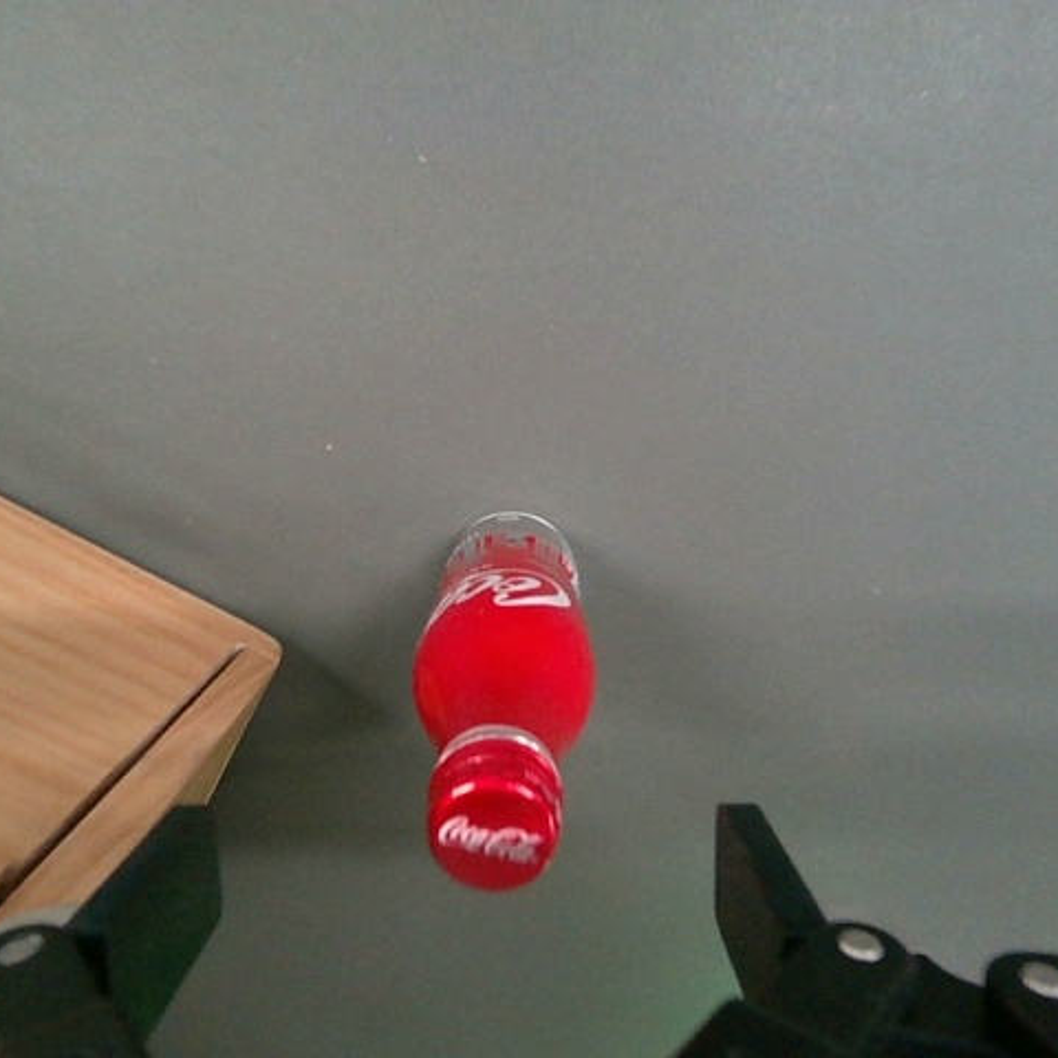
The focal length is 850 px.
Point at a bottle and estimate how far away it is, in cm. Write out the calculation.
Position in the image: (503, 673)
Edge pixels: (415, 700), (591, 700)
Size in pixels = 591 - 415 = 176 px
Real size ≈ 4.7 cm
Distance = focal length · real size / size in pixels = 850 · 4.7 / 176 = 22.7 cm
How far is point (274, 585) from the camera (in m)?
0.345
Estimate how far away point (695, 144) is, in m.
0.305
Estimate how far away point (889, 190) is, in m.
0.310
